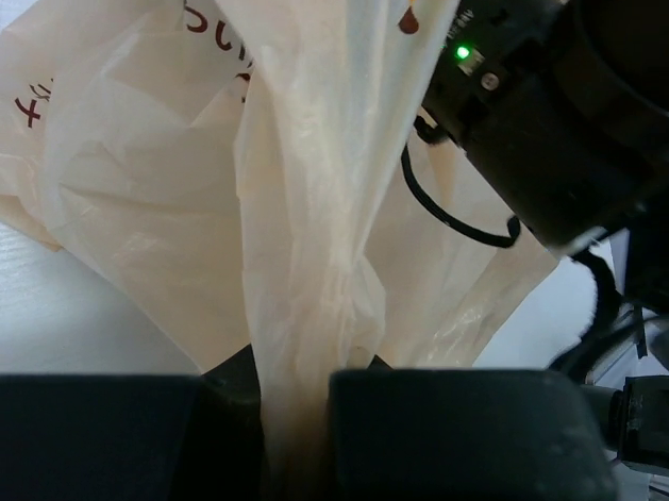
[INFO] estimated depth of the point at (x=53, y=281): 18.6 cm
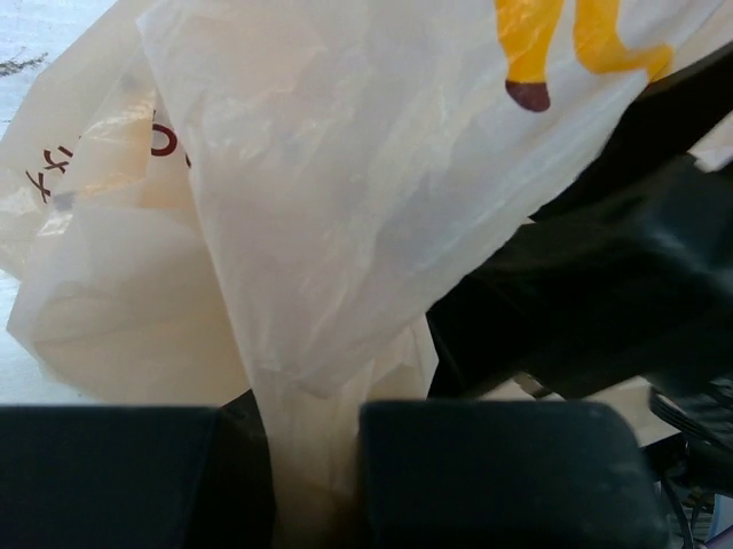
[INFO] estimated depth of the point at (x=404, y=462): 3.6 cm
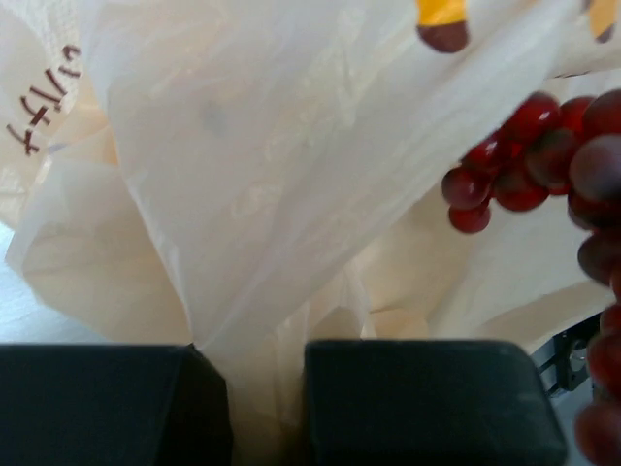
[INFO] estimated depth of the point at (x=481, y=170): 15.0 cm
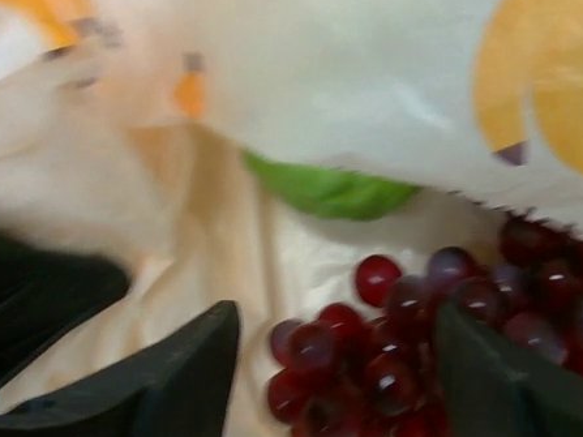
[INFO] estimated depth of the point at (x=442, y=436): 16.3 cm
